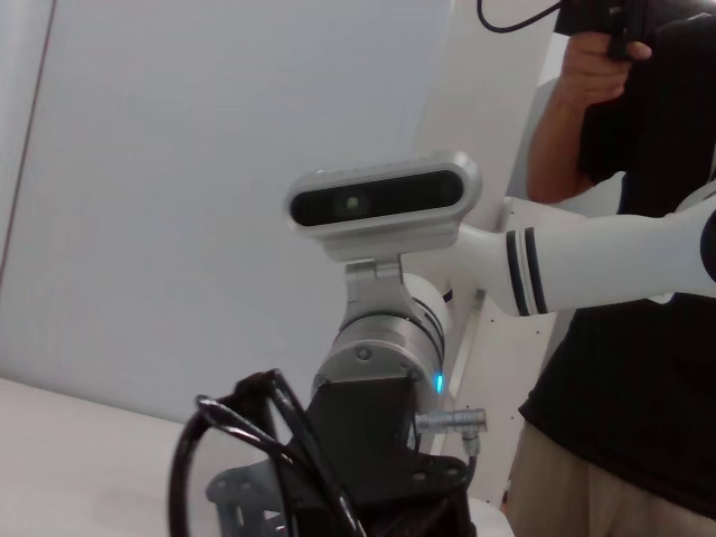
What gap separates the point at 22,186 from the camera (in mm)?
704

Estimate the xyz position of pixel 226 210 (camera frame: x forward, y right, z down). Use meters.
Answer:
(0.709, -0.129, -0.063)

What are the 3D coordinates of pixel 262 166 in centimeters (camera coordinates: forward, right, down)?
(70.3, -9.1, -10.9)

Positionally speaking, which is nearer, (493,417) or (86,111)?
(86,111)

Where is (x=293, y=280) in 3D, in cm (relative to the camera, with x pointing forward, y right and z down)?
(71.9, -6.0, 0.9)

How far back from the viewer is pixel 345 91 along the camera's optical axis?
694 mm

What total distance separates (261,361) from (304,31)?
0.344 meters

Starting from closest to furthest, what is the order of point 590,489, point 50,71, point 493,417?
point 50,71 < point 590,489 < point 493,417

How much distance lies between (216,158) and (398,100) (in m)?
0.196

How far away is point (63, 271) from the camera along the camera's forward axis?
71.6cm

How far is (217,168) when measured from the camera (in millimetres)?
703

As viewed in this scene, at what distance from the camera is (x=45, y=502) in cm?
52.3

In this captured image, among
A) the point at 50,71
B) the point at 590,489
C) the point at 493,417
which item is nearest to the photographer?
the point at 50,71

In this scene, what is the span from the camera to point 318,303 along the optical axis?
723mm

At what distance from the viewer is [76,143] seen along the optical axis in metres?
0.699

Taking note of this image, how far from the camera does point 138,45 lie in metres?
0.686

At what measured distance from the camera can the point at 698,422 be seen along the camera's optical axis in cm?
76.9

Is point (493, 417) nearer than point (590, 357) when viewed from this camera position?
No

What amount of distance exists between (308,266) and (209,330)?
125mm

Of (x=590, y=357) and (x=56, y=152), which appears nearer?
(x=56, y=152)

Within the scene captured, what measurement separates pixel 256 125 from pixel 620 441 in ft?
1.821

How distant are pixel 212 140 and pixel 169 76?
7.5 cm

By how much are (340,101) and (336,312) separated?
220 mm
